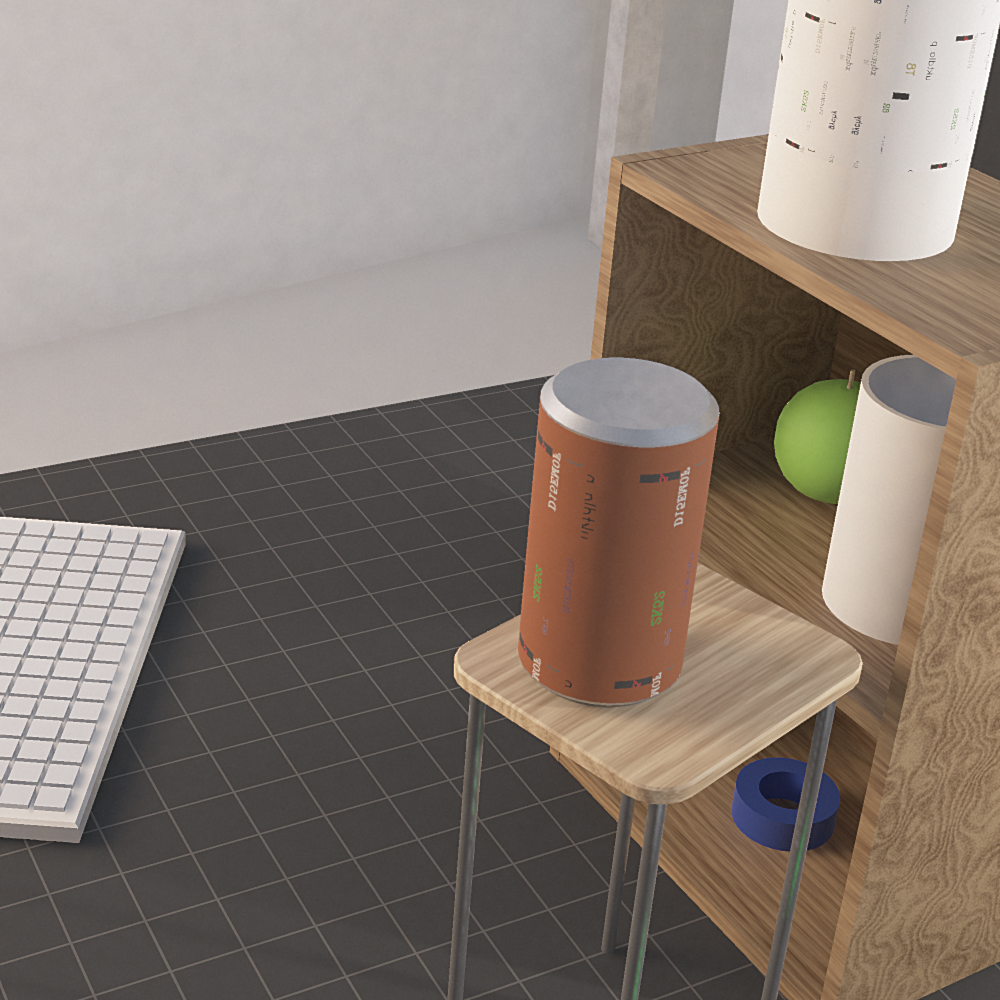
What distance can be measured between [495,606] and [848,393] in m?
0.336

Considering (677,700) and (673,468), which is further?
(677,700)

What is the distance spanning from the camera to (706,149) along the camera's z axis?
0.877 meters

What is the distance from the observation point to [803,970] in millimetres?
887

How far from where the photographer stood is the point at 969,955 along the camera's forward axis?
35.25 inches

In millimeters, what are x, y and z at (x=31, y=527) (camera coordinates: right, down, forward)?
(-309, 18, 1180)

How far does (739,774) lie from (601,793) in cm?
7.7

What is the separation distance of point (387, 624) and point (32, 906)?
1.035 ft

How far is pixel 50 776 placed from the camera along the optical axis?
0.964 m

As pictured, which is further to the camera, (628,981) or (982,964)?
(982,964)

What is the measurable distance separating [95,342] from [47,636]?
262.4 cm

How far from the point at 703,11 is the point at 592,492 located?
12.887 feet

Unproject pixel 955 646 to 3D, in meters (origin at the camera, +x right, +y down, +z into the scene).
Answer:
(0.193, 0.062, 0.760)

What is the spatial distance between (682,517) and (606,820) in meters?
0.377

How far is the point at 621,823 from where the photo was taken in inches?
33.82

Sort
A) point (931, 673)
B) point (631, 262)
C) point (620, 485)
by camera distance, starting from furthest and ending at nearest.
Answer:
point (631, 262)
point (931, 673)
point (620, 485)

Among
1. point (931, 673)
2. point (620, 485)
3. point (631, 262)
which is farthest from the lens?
point (631, 262)

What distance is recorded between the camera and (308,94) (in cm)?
373.3

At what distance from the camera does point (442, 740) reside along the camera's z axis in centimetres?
104.1

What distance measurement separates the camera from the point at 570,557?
2.165 ft

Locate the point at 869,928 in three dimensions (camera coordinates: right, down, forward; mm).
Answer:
(172, 199, 831)

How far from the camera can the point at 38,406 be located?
3.359 metres
